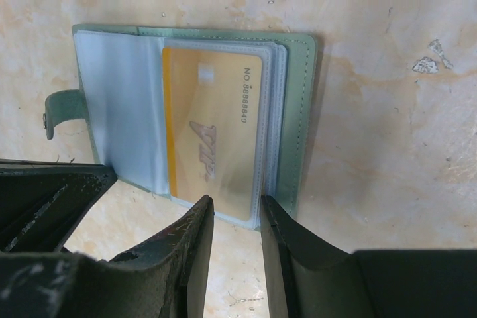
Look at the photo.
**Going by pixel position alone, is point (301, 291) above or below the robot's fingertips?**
Below.

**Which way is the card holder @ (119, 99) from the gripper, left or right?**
Left.

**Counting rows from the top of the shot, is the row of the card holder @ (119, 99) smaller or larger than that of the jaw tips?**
Smaller.

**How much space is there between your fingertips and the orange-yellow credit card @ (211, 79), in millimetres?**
62 millimetres.

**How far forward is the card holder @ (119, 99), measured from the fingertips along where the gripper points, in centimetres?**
6.5 centimetres.

